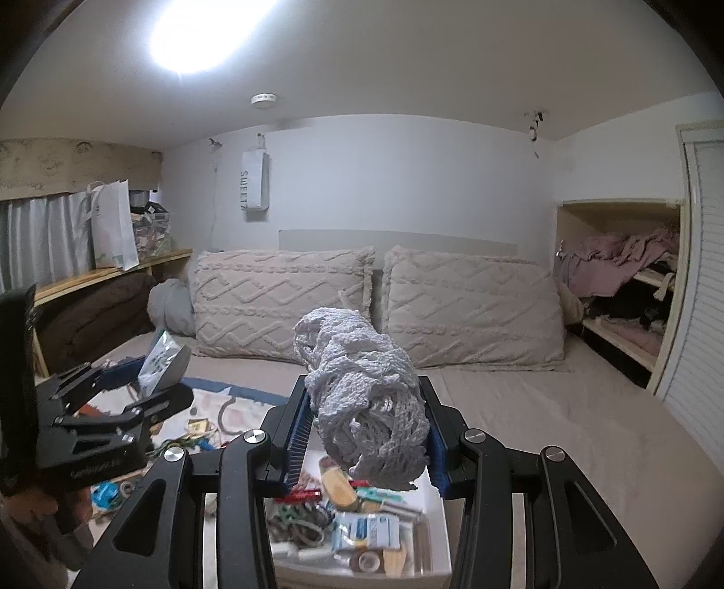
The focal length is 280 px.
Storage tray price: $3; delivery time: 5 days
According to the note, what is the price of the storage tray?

$3

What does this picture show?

A gripper holds a bundled, textured pale grey cloth above a white bin of small items, with a bed and two large patterned pillows behind it.

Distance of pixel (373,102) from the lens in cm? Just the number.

93.8

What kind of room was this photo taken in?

A bedroom

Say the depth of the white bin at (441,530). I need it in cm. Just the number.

29.4

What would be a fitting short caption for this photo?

Gripper lifting a bundled cloth

